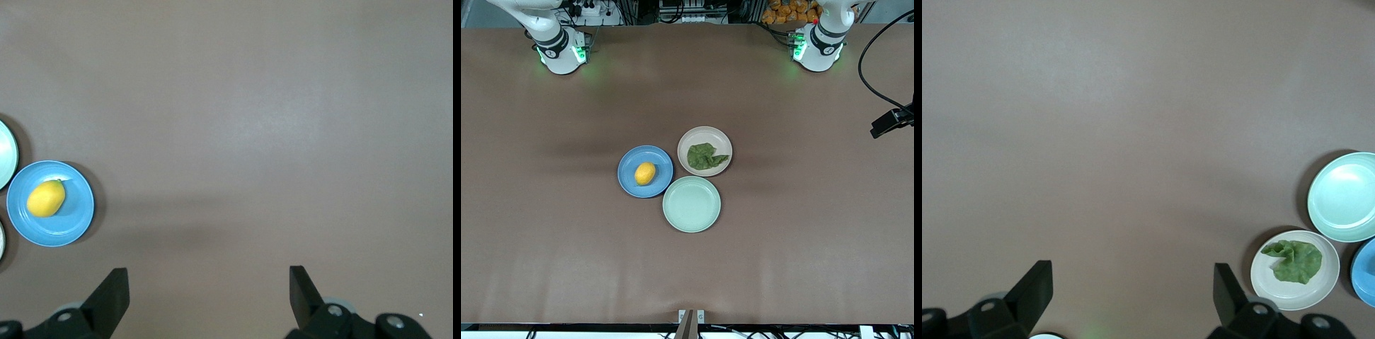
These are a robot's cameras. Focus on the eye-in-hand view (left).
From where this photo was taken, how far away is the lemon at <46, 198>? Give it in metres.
Close to 0.572 m.
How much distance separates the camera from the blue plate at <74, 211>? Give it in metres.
Estimated at 0.620 m.
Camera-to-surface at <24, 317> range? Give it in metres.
Depth: 0.651 m.
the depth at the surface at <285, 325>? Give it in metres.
It's 0.645 m away.
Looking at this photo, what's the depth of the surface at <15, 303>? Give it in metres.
About 0.649 m from the camera.
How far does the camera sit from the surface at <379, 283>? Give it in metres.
Somewhere near 0.634 m.
